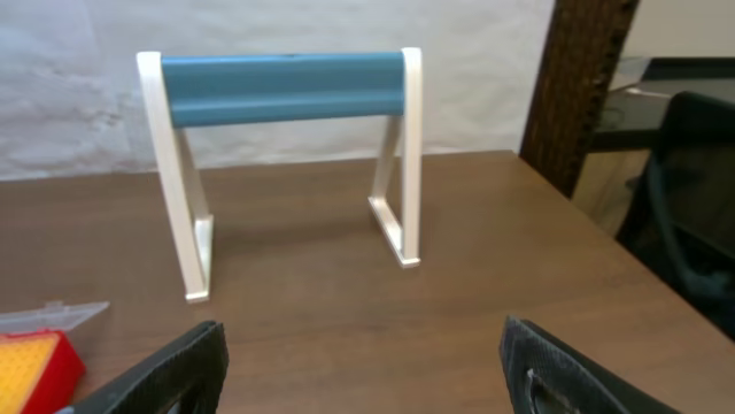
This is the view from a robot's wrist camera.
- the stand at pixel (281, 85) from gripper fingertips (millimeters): 370
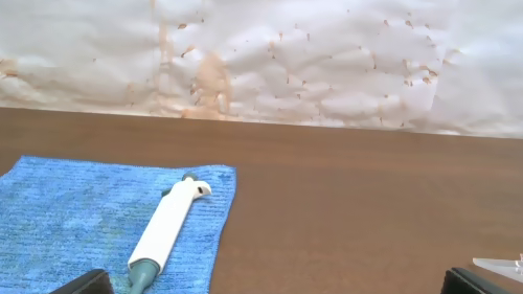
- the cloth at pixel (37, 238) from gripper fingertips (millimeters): 333
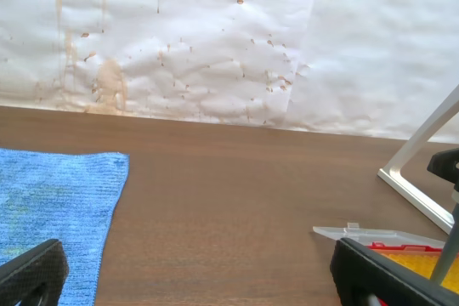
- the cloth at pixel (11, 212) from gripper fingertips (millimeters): 312
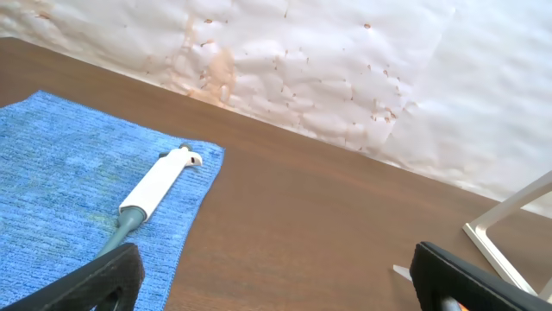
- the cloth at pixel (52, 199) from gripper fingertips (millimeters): 283
